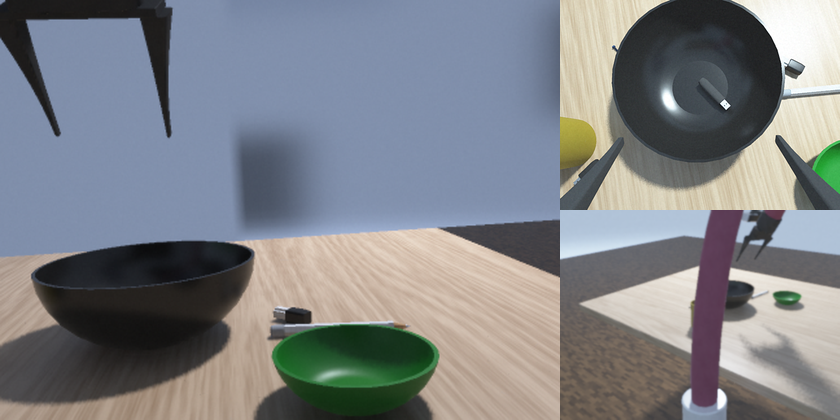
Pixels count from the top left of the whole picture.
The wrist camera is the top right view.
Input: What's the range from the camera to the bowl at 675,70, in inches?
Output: 12.3 inches.
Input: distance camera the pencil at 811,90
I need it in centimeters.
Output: 29.1 centimeters.
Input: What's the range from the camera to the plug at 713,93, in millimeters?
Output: 290 millimeters.
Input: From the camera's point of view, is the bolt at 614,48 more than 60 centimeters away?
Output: No.
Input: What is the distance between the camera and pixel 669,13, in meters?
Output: 0.275 meters.
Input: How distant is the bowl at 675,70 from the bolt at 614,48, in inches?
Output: 3.9 inches.
